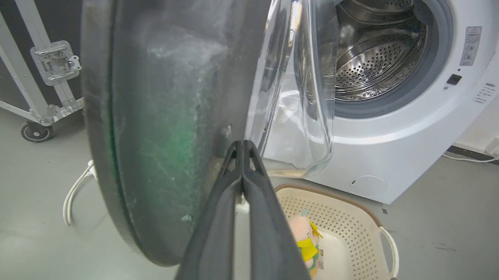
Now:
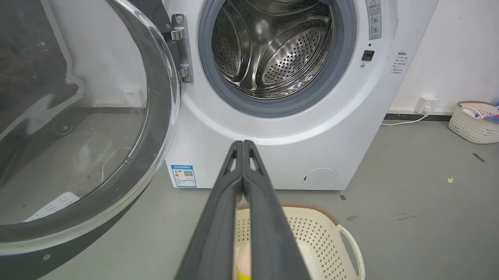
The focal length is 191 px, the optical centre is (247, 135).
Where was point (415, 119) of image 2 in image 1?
[483, 159]
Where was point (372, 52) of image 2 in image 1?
[459, 77]
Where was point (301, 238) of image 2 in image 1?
[337, 232]
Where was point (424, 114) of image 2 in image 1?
[495, 157]
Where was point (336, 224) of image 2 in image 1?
[378, 225]
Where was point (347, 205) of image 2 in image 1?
[387, 219]
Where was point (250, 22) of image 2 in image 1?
[338, 25]
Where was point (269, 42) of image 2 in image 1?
[350, 47]
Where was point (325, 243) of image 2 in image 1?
[361, 241]
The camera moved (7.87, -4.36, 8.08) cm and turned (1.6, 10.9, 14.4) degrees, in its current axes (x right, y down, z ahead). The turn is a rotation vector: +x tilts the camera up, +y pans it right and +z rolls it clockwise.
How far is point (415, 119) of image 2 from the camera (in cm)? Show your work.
Same point in image 1: (483, 159)
Lens distortion: too large to triangulate
Depth ≈ 109.5 cm
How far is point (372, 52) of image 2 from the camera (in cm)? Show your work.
Same point in image 1: (459, 77)
Lens distortion: too large to triangulate
Depth ≈ 40.8 cm
